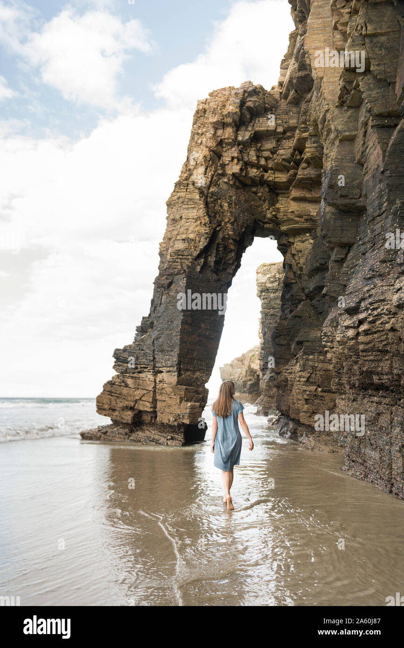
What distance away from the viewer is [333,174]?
438 inches

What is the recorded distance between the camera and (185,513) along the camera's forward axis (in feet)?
19.3

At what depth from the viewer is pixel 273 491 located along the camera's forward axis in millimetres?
7391

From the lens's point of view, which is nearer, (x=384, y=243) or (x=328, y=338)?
(x=384, y=243)

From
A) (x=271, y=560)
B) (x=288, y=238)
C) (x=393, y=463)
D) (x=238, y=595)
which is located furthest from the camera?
(x=288, y=238)

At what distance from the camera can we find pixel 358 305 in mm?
8227

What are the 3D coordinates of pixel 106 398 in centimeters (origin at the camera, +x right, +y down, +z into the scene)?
(-452, 350, 1853)

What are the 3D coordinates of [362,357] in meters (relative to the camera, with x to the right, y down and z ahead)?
(3.33, 0.69, 8.19)

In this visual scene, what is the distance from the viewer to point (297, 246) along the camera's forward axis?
764 inches

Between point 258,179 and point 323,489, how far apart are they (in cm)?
1594

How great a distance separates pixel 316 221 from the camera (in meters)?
18.6

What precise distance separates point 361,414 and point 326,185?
7301 mm

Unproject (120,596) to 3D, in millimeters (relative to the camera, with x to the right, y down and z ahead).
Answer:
(-703, 2340, 3377)

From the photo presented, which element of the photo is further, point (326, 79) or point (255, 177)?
point (255, 177)

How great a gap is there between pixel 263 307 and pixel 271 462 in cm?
2866

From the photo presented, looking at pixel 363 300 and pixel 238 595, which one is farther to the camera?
pixel 363 300

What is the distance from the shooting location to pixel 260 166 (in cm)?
1950

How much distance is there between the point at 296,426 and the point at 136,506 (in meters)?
13.5

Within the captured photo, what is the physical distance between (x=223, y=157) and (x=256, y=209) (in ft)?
9.91

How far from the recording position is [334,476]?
8.98 metres

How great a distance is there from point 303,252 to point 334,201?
7583 millimetres

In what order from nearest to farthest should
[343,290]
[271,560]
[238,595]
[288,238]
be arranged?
[238,595]
[271,560]
[343,290]
[288,238]

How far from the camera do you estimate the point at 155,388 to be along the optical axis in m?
17.8
